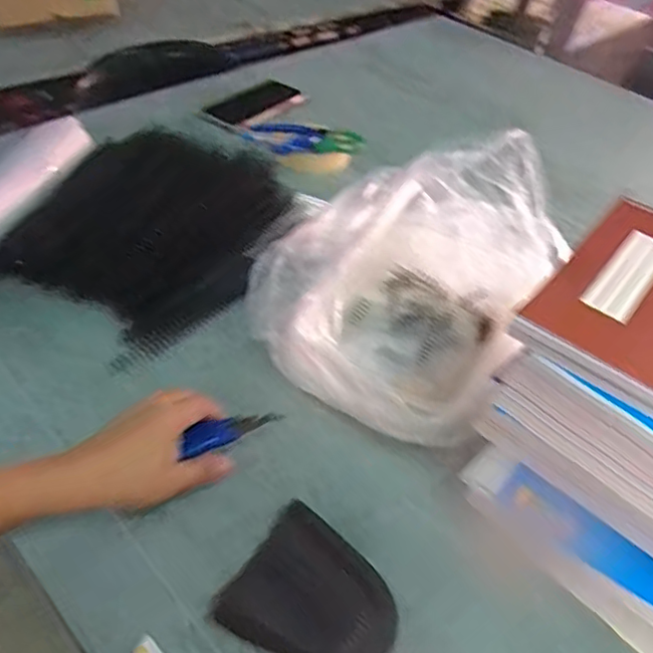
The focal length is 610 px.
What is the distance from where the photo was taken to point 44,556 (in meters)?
0.433

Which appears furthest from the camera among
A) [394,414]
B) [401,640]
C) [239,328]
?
[239,328]

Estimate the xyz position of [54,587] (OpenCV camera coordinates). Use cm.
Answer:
(-18.9, 18.2, 42.0)

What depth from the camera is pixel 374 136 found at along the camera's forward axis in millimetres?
1298

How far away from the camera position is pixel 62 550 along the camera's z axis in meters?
0.439

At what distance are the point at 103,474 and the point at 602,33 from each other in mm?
2741

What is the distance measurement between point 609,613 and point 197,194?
58.5cm

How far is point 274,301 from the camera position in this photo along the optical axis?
61.0 cm

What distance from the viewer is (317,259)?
638 millimetres

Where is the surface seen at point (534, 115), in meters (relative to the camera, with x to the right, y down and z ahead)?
(0.413, -0.419, 1.230)

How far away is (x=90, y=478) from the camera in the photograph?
404 mm

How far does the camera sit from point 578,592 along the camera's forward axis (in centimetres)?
44.5

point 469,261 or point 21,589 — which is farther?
point 21,589

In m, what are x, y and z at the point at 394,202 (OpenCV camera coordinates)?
(0.068, -0.124, 0.615)

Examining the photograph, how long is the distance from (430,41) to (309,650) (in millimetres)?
1219

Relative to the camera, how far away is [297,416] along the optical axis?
21.64 inches

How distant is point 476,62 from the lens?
4.143ft

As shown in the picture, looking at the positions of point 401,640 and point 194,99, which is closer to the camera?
point 401,640

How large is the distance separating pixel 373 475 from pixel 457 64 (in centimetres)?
103.5

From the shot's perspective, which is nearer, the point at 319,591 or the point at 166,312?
the point at 319,591

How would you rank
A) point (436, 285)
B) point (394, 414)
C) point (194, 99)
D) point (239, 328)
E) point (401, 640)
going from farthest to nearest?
1. point (194, 99)
2. point (436, 285)
3. point (239, 328)
4. point (394, 414)
5. point (401, 640)

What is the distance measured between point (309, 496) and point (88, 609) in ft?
0.589

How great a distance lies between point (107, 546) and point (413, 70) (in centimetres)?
115.4
